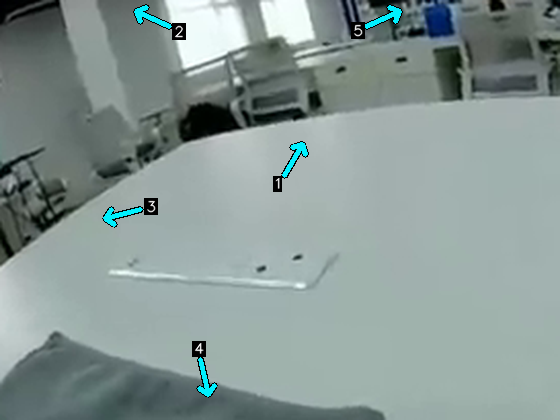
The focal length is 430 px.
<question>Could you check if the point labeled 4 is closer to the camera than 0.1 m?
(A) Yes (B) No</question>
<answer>B</answer>
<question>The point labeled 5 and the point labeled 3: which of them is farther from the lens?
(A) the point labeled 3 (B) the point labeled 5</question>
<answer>B</answer>
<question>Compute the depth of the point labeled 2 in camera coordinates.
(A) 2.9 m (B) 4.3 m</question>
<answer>B</answer>
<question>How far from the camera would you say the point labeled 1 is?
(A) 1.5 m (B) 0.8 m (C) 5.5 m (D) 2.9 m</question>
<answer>B</answer>
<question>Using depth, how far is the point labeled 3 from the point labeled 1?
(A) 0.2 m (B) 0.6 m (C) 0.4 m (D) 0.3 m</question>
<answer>C</answer>
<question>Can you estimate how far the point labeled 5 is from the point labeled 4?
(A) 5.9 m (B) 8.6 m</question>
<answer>A</answer>
